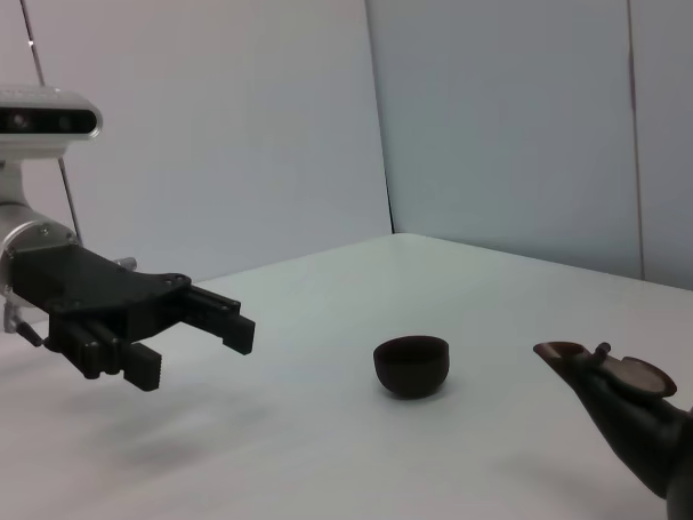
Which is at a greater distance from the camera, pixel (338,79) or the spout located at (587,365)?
pixel (338,79)
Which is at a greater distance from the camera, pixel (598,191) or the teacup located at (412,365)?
pixel (598,191)
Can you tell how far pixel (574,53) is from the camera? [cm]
64.4 cm
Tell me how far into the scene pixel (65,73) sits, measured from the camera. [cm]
73.0 cm
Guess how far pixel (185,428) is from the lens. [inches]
18.0 in
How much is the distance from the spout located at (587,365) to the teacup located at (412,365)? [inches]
8.0 in
